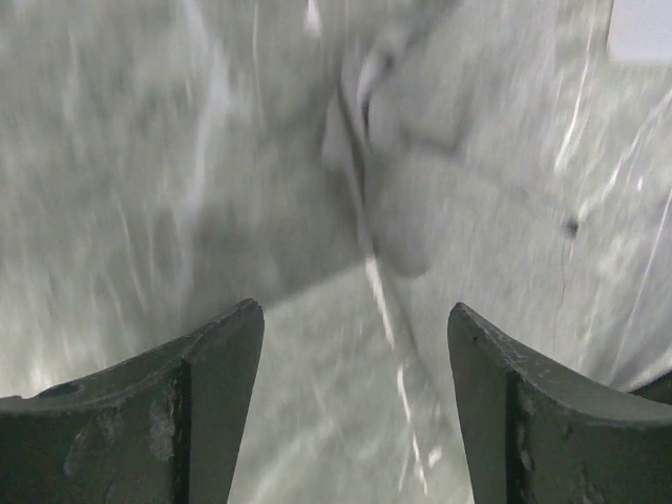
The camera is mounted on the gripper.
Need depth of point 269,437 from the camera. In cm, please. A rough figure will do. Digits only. 17
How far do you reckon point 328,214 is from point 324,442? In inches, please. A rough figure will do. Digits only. 4
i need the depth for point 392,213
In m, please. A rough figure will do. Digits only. 0.17
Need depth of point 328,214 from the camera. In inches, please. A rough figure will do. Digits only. 6
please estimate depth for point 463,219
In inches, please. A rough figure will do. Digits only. 7
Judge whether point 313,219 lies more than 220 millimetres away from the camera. no
